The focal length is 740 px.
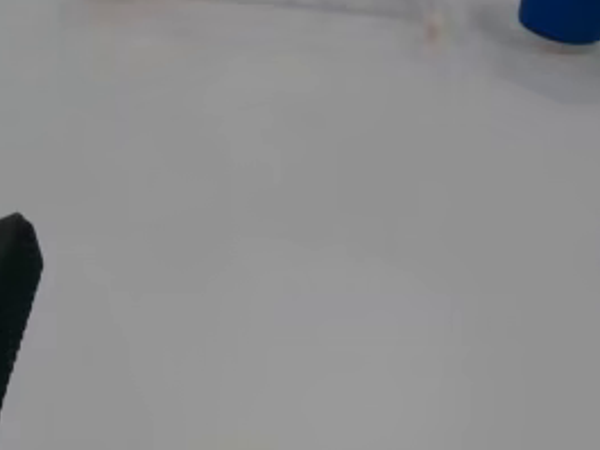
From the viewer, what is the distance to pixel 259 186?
0.363 m

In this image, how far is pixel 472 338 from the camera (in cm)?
30.2

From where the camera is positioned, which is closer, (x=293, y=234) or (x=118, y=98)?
(x=293, y=234)

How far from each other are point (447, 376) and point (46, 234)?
0.181 m

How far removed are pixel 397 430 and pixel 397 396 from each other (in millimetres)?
15

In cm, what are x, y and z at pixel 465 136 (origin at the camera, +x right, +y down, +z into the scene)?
(9.1, -4.8, 41.6)

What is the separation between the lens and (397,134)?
1.347ft

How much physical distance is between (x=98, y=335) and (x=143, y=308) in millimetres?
22

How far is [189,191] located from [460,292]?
135mm

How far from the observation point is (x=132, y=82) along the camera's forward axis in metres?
0.423

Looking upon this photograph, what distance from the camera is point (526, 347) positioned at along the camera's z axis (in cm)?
30.3

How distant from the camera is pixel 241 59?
0.453 metres

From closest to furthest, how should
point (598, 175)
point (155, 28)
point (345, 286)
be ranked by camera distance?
point (345, 286) → point (598, 175) → point (155, 28)

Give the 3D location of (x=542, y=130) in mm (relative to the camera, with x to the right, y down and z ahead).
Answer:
(138, -54, 430)

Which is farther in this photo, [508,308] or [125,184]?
[125,184]

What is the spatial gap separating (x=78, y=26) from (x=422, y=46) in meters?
0.220

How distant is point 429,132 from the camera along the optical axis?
1.364 ft

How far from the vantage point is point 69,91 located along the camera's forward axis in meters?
0.408

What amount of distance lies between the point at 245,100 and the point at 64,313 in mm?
180

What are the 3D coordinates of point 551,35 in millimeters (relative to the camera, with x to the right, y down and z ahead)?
(165, -125, 501)

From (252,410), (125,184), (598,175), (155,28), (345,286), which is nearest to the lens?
(252,410)

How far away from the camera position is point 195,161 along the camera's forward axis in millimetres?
372
